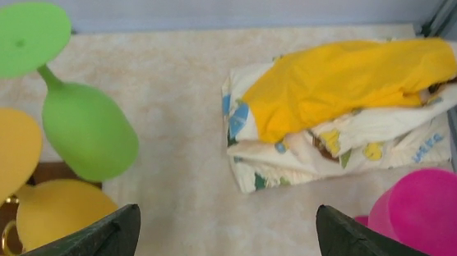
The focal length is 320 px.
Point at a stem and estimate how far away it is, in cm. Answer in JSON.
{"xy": [53, 82], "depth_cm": 26.7}
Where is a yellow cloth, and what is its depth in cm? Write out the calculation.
Position in the image: (312, 86)
Opposite edges: (249, 106), (453, 54)
Span in the image = sqrt((453 - 249)**2 + (106 - 54)**2) = 211 px
Real span ~ 27.3 cm
Distance from the camera = focal length * real span / span in the image = 320 * 27.3 / 211 = 41.4 cm
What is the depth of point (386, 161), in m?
0.423
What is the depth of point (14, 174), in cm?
17.8
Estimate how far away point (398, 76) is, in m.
0.410
